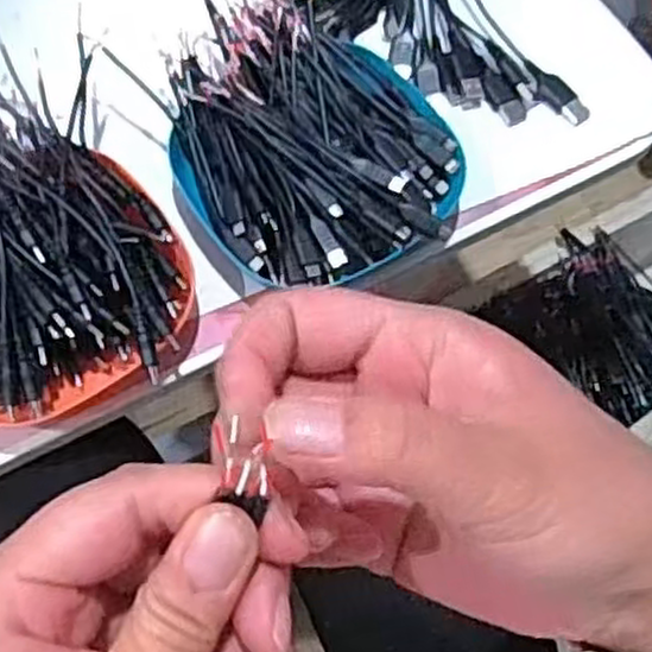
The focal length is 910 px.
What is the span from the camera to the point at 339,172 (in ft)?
1.518

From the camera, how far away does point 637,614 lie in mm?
240

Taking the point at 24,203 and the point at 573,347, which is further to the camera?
the point at 573,347

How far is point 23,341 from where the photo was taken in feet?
1.377

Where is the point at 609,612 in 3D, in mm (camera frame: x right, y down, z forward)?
(74, 75, 242)

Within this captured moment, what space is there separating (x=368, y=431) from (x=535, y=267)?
703mm

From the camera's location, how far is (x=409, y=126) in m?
0.484

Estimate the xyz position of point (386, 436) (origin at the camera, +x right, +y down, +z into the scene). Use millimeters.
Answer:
(13, 24, 197)

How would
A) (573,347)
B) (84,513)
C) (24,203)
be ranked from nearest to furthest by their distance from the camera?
(84,513) < (24,203) < (573,347)

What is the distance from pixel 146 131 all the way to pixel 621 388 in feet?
1.507

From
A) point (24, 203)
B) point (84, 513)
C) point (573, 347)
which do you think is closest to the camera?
point (84, 513)

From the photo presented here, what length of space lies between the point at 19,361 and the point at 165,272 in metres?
0.083

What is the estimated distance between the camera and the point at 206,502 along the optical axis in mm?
204

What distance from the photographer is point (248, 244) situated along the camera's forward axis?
45.8cm

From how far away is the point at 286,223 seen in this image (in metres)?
0.456

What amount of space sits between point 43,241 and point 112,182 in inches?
2.24

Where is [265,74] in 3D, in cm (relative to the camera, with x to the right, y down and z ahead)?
(-3.3, -13.3, 48.1)

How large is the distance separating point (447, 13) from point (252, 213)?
192 mm

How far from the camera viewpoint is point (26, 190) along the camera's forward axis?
1.417 ft

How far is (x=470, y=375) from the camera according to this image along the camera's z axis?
0.747 feet
